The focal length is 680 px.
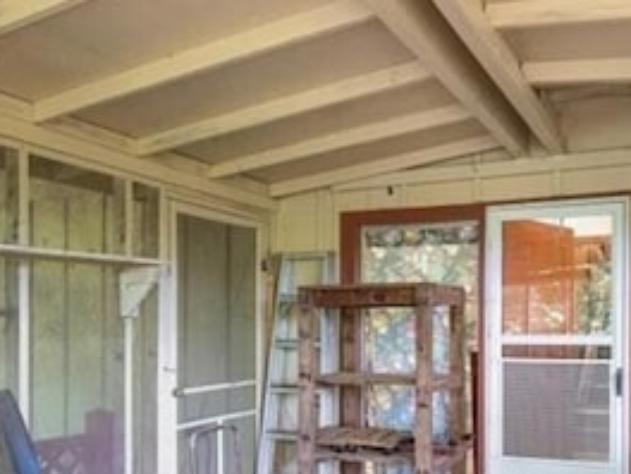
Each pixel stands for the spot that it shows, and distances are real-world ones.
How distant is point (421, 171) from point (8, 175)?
2321 millimetres

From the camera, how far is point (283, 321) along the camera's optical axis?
4719mm

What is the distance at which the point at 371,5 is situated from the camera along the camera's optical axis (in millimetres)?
2287

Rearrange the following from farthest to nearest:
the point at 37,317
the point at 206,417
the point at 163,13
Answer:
the point at 206,417, the point at 37,317, the point at 163,13

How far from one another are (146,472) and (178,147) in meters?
1.76

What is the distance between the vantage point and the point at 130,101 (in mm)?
3396

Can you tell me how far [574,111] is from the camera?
402 centimetres

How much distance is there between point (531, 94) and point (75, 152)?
2183mm

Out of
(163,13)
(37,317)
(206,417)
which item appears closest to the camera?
(163,13)

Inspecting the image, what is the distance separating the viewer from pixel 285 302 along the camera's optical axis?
15.5 ft

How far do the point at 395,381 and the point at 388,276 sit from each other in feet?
3.04

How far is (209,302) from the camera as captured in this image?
437 centimetres

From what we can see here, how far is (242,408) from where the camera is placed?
454 centimetres

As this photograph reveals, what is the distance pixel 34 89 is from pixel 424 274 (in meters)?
2.38

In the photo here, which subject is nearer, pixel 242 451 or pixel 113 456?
pixel 113 456

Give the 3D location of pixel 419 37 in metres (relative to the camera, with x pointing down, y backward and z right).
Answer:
(-0.70, -2.54, 0.39)

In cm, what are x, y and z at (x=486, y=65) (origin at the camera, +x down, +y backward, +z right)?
(-66, -270, 68)

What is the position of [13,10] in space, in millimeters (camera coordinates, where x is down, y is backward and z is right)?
(-695, -2487, -932)

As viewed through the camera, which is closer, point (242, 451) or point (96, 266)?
point (96, 266)

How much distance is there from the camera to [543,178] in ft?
13.4

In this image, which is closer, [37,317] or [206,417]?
[37,317]

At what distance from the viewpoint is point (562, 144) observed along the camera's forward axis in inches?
156

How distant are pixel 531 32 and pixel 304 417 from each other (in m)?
2.43
